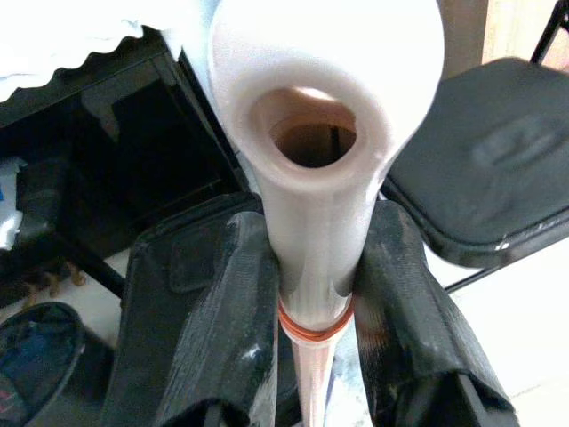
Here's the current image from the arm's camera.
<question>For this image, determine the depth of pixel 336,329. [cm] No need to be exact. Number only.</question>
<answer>10</answer>
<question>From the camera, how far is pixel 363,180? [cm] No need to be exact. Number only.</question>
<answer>6</answer>
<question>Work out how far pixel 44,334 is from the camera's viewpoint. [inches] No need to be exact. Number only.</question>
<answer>30</answer>
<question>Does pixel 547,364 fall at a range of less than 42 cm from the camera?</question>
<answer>no</answer>
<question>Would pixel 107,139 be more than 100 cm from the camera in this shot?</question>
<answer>no</answer>
